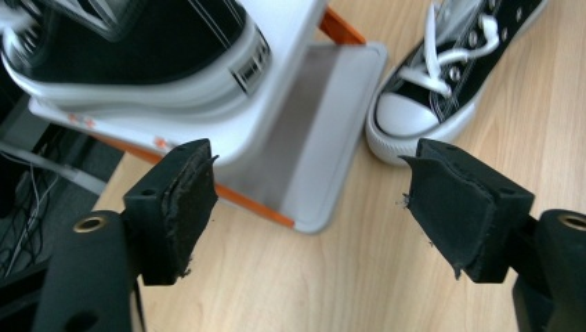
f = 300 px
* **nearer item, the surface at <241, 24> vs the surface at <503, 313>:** the surface at <241, 24>
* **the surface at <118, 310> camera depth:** 0.050 m
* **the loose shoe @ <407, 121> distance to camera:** 0.270 m
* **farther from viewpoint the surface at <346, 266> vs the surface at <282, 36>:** the surface at <346, 266>
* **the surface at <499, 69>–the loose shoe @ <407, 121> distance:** 0.128 m
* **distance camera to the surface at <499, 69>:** 0.304 m
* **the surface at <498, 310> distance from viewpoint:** 0.224 m
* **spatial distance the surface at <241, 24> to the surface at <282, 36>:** 0.037 m
